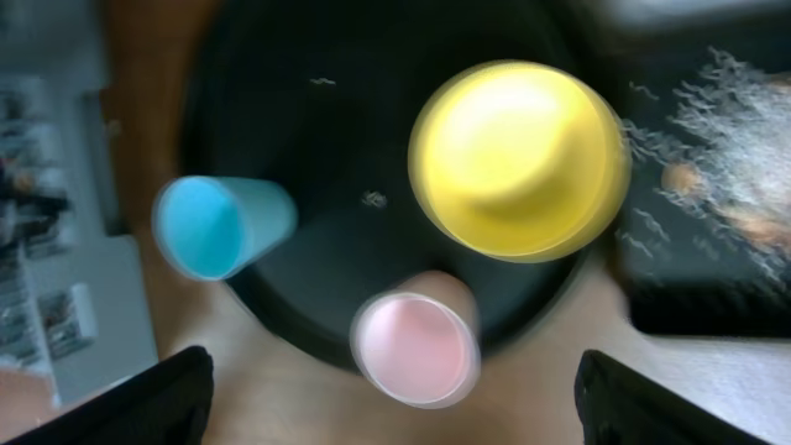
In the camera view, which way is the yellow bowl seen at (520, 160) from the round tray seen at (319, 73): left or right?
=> right
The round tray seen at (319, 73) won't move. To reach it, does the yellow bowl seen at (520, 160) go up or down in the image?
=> up
